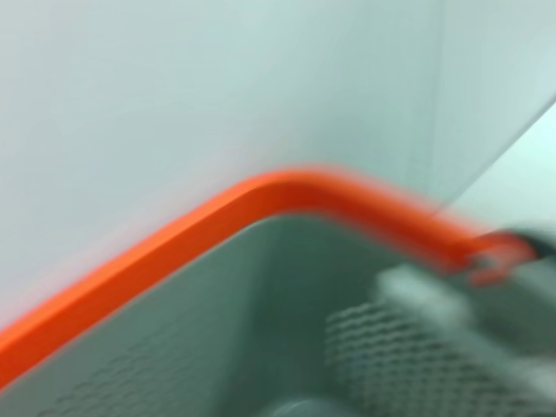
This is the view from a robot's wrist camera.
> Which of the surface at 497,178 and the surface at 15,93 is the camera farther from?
The surface at 497,178
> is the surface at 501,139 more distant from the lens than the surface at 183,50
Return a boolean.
True
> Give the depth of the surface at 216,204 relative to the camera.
36.0 cm
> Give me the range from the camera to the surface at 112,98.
28.3 cm
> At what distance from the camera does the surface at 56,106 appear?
26.4 cm
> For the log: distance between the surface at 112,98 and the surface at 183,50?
4.2 cm
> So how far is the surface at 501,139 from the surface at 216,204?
41.0 cm
